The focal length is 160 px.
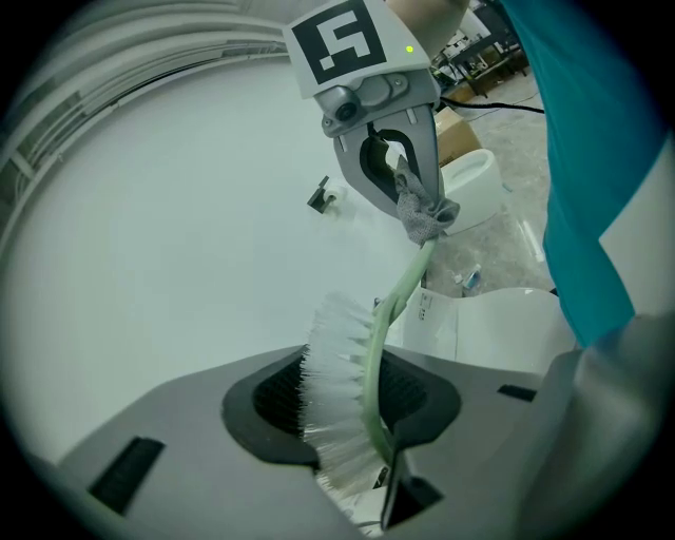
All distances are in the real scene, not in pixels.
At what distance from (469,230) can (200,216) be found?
5.612 ft

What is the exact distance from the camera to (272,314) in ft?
1.84

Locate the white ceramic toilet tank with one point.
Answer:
(495, 322)

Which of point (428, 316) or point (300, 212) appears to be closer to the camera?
point (428, 316)

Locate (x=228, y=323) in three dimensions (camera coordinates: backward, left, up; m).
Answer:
(-0.470, 0.373, -0.188)

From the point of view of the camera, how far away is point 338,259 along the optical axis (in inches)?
31.07

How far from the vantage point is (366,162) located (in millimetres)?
132

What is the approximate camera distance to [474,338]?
45.7 centimetres

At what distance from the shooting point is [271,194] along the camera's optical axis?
0.68m

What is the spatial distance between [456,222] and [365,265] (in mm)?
884

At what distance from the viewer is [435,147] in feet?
0.32

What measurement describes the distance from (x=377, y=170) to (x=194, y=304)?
24.63 inches

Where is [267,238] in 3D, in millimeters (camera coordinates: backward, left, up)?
(-621, 287, 124)

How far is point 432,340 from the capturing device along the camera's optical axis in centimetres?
56.1

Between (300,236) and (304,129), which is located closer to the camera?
(300,236)

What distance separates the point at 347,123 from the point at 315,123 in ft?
4.53

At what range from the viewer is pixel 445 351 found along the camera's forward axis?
52.6cm

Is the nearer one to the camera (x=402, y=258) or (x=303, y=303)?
(x=303, y=303)
